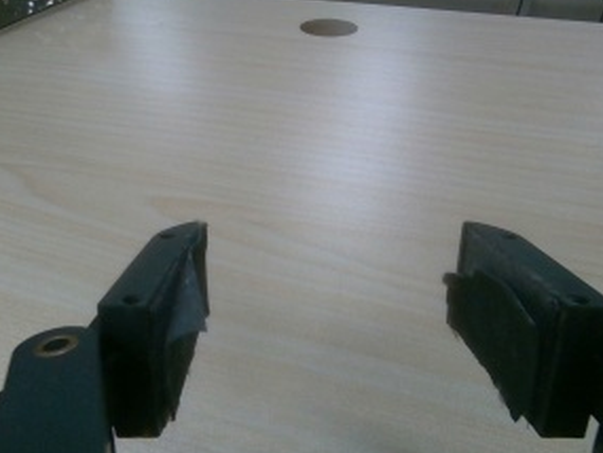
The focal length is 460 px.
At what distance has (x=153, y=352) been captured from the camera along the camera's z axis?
68 mm

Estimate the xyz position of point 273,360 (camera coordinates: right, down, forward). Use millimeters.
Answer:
(-11, 54, 184)

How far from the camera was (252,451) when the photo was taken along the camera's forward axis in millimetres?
156

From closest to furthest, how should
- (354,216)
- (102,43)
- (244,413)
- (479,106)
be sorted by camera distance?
(244,413) → (354,216) → (479,106) → (102,43)

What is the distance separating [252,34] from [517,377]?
19.10 inches

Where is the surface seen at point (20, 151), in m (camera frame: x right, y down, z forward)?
(-0.191, -0.051, 0.304)

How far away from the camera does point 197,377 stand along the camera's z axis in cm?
17.7

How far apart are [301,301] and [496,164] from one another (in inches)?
6.77

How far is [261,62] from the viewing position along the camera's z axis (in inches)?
17.05

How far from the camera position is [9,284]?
0.697ft

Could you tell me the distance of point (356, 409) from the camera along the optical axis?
169 millimetres

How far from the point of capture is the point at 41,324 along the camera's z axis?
7.66 inches

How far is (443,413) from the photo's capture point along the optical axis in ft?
0.553

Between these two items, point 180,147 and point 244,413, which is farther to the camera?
point 180,147

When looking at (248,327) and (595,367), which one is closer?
(595,367)

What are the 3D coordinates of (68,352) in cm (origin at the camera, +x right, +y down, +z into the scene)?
(-3.1, 1.7, 6.1)

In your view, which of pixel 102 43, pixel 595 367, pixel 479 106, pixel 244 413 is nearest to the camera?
pixel 595 367

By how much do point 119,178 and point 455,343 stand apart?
0.696ft

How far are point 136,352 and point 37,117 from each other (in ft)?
1.128

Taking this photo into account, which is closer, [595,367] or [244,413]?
[595,367]

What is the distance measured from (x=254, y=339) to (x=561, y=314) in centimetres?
14.1

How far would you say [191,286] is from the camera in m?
0.087

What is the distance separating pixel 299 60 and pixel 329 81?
56 mm
